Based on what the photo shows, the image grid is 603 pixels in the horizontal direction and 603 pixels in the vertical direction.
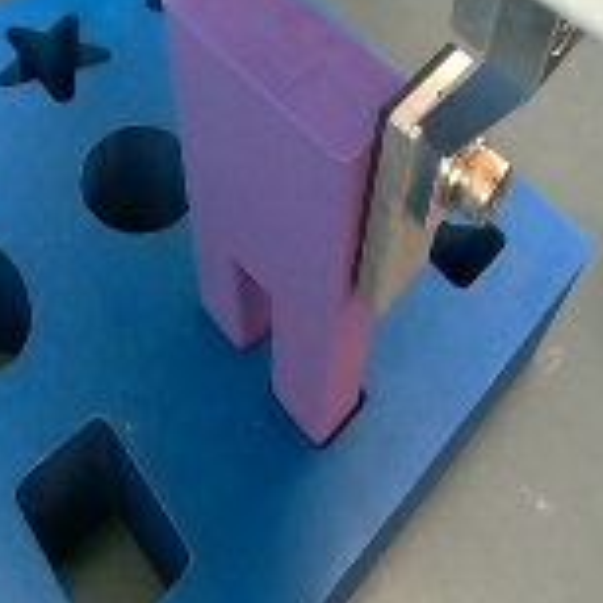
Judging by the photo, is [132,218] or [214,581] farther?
[132,218]

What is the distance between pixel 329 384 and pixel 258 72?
0.066m

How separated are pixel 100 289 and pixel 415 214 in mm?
118

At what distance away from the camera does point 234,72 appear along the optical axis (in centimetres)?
12.5

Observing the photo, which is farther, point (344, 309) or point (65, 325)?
point (65, 325)

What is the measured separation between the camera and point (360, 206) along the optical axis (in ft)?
0.409

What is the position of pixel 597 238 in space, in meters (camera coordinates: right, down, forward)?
(0.147, -0.024, 0.319)

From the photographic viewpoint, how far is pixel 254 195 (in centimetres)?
14.2

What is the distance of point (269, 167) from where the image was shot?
132mm

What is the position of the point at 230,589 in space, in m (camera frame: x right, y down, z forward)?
(-0.019, 0.056, 0.160)

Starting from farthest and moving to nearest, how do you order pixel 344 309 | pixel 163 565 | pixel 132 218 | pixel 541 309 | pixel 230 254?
pixel 132 218
pixel 541 309
pixel 163 565
pixel 230 254
pixel 344 309

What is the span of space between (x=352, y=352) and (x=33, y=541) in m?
0.092

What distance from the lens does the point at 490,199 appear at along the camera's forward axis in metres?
0.113

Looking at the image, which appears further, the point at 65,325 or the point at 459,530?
the point at 459,530

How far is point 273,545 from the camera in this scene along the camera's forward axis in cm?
16.9

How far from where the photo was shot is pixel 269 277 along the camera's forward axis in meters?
0.155

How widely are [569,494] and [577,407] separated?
0.108ft

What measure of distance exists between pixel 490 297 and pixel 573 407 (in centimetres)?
6.8

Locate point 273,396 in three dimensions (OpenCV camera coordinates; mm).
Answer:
(-9, 22, 190)

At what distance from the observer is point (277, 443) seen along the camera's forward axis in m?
0.184

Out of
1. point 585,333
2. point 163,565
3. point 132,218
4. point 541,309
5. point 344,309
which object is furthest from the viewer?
point 585,333

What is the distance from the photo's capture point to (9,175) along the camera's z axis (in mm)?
214

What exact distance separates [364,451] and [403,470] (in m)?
0.013
